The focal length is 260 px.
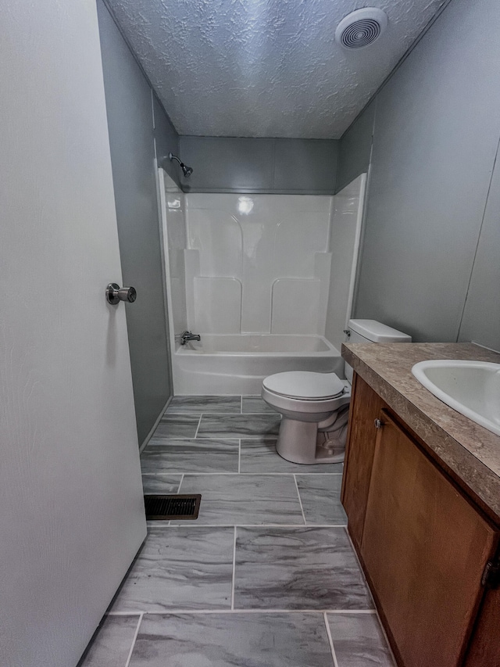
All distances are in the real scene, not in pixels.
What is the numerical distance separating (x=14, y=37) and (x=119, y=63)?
3.90ft

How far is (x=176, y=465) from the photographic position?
1.58 metres

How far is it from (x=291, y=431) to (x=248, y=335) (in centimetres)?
147

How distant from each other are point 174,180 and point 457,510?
105 inches

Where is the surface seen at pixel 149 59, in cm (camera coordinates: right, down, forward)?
(-58, -157, 152)

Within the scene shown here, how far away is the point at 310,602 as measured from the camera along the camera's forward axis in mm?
952

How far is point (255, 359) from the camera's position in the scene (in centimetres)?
235

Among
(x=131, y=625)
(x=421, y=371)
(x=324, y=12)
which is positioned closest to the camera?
(x=421, y=371)

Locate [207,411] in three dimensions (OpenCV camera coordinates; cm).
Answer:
(-35, 63, 215)

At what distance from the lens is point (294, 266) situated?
9.39 feet

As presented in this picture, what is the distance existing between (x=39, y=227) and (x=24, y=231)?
0.04 metres

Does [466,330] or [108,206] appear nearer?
[108,206]

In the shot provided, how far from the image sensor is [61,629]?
0.66 meters

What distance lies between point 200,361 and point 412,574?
192 cm

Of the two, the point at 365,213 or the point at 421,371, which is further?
the point at 365,213

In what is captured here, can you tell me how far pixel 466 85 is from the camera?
106 centimetres

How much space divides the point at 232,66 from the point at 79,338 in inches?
71.9

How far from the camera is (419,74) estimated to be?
134 cm

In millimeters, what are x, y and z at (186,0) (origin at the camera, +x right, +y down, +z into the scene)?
(-279, -1459, 1161)

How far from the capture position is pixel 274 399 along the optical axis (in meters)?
1.57

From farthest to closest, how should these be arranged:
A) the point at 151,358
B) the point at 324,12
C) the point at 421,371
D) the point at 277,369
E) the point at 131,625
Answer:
the point at 277,369, the point at 151,358, the point at 324,12, the point at 131,625, the point at 421,371

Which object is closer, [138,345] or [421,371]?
[421,371]

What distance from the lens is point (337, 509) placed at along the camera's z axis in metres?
1.32
